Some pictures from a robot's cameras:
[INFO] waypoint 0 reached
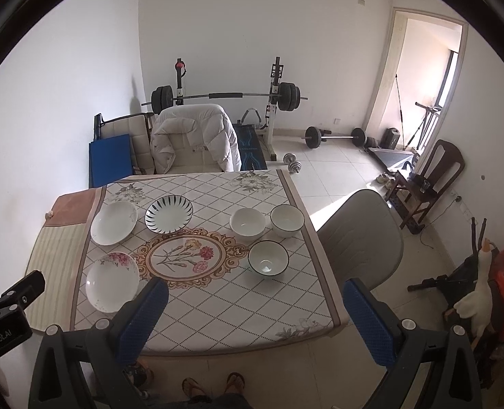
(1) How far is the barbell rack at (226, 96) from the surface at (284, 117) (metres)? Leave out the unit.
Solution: 0.91
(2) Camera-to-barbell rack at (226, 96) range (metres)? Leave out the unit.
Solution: 1.87
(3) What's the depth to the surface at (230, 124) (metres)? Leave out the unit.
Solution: 1.27
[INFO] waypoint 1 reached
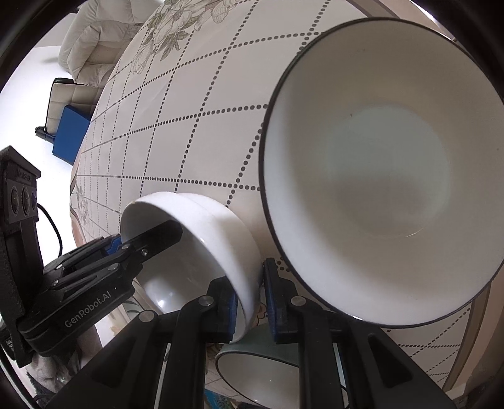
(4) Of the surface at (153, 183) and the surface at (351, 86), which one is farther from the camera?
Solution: surface at (153, 183)
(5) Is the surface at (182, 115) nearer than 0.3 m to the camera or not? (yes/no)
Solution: Yes.
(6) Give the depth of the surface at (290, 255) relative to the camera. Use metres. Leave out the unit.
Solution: 0.07
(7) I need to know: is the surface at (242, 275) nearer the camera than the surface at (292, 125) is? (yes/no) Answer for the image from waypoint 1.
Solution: No.
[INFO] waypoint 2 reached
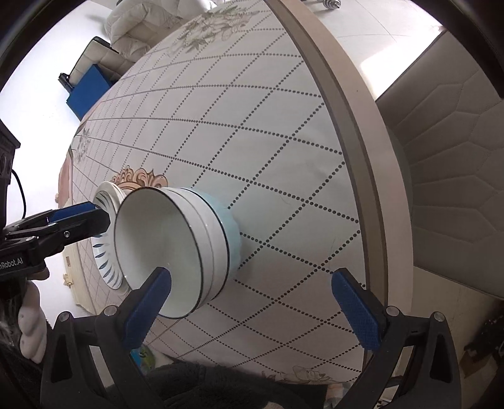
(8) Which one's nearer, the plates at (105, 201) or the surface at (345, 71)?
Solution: surface at (345, 71)
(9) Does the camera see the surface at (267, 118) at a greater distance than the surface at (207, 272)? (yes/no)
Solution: Yes.
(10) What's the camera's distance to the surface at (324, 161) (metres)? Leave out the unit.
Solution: 0.17
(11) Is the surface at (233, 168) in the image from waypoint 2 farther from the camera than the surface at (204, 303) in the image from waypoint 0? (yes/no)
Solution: No.
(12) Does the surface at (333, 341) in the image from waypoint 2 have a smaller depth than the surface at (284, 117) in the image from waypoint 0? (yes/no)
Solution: Yes.
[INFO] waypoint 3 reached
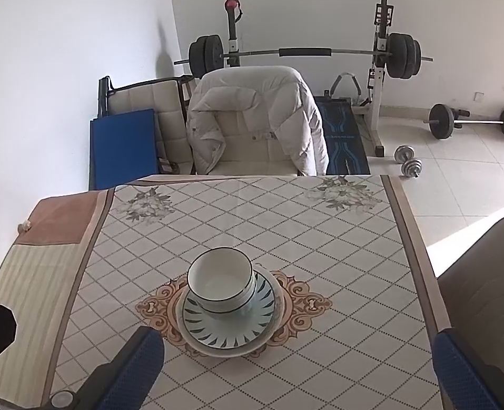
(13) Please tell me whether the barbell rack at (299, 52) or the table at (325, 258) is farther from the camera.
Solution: barbell rack
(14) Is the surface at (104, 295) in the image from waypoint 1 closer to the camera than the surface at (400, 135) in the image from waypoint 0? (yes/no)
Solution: Yes.
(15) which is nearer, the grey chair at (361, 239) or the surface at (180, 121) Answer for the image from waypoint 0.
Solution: grey chair at (361, 239)
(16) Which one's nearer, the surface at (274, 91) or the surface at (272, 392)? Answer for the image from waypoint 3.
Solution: surface at (272, 392)
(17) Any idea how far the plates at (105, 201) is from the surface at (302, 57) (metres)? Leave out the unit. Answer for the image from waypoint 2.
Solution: 0.39
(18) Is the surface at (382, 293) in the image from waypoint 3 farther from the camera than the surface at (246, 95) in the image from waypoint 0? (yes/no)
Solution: No.
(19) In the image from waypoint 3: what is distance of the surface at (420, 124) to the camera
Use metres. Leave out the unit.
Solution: 2.38
